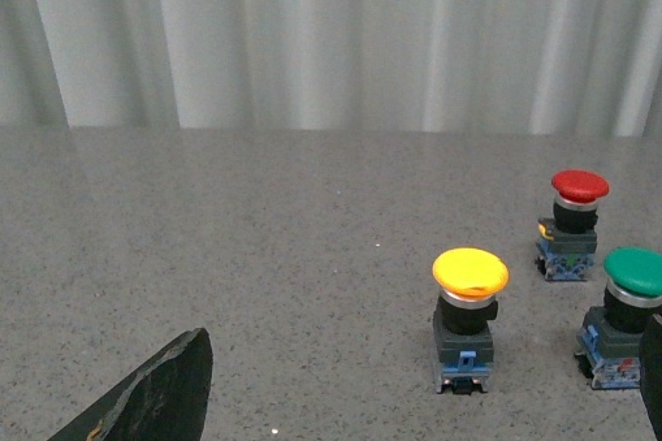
Would tapping the red-capped button at (x=579, y=185) from the right move it closer to the middle of the image?
=> yes
Would a person facing the camera see the red-capped button at (x=579, y=185) to the left of the yellow button at (x=468, y=272)?
=> yes
Would rotating the camera to the right push the yellow button at (x=468, y=272) further from the centre of view?
=> no
